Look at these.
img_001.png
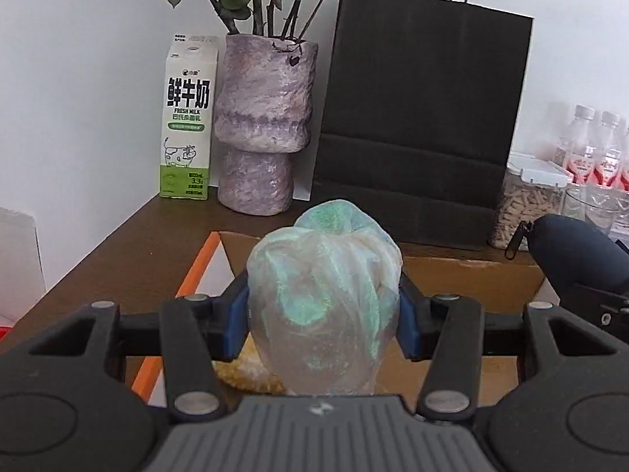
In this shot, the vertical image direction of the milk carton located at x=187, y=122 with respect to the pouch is up.
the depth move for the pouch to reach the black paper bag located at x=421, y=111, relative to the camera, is farther
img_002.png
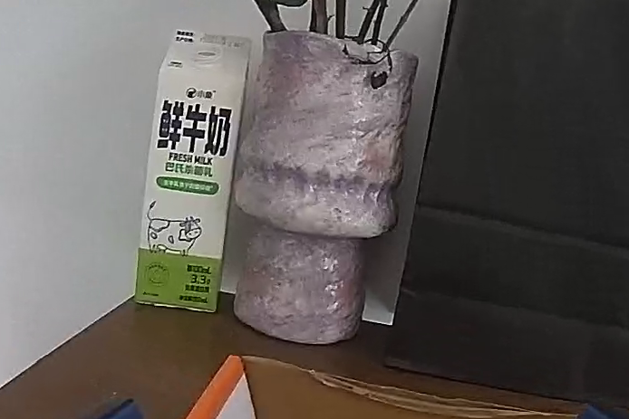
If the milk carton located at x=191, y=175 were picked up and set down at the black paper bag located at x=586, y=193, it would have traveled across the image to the right.
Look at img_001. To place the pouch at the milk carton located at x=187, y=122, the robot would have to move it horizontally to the left in the image.
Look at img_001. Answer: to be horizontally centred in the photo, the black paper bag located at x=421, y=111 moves left.
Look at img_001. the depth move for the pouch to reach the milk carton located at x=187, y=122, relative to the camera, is farther
